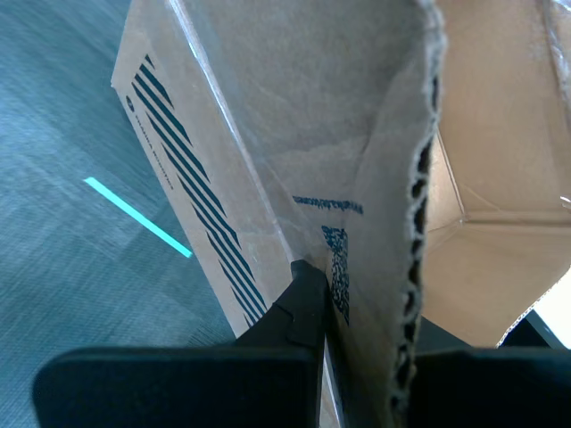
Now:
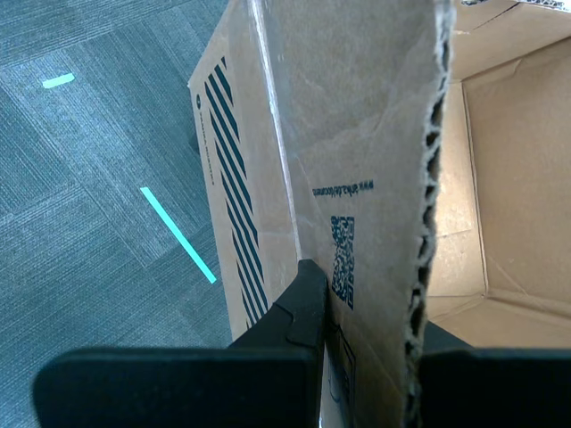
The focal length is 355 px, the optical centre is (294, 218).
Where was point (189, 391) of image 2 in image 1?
on the gripper
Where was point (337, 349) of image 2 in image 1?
on the gripper
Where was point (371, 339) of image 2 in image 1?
on the gripper
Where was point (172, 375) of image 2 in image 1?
on the gripper
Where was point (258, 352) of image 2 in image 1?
on the gripper
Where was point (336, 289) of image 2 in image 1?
on the gripper
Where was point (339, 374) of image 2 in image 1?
on the gripper
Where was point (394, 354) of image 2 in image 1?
on the gripper
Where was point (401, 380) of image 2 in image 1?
on the gripper
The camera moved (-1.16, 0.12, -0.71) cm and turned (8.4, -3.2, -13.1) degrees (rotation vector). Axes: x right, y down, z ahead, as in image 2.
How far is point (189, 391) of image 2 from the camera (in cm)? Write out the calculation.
In image 1: it moves with the camera, so can't triangulate
Estimated depth ≈ 3.5 cm
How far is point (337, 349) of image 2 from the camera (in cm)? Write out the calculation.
In image 1: it moves with the camera, so can't triangulate
Estimated depth ≈ 8.6 cm
